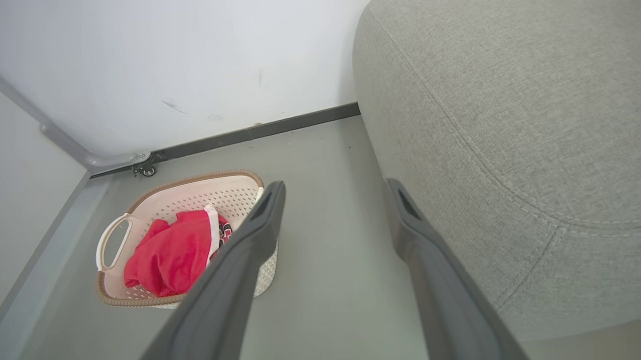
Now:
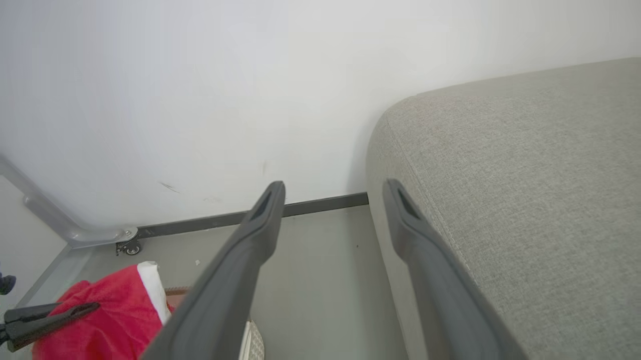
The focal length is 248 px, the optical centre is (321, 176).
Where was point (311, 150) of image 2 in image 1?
[303, 58]
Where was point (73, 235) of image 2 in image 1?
[91, 161]
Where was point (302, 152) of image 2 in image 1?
[294, 60]
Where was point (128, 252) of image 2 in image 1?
[145, 173]
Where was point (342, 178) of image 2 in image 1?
[334, 89]
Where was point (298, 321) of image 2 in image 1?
[302, 206]
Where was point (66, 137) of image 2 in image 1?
[72, 59]
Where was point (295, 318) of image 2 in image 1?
[299, 204]
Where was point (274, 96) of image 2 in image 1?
out of view
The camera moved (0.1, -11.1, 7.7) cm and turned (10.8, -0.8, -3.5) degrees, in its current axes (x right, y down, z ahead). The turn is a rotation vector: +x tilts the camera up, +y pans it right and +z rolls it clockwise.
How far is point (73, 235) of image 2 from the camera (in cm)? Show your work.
In image 1: (91, 161)
Lens distortion: too large to triangulate
Depth ≈ 62.9 cm
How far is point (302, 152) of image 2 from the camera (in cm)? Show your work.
In image 1: (294, 60)
Lens distortion: small
With the camera's turn undone = (294, 60) rotated by (-10.8, 0.8, 3.5) degrees = (304, 112)
Disparity in y = 112 - 152 = -40 px
Pixels from centre = 112 - 176 = -64 px
Depth = (focal length · move down - pixels from centre · move ahead) / disparity = (248 · (-11.1) - (-64) · 7.7) / (-40) = (-2752.8 - (-492.8)) / (-40) = -2260 / (-40) = 56.5 cm
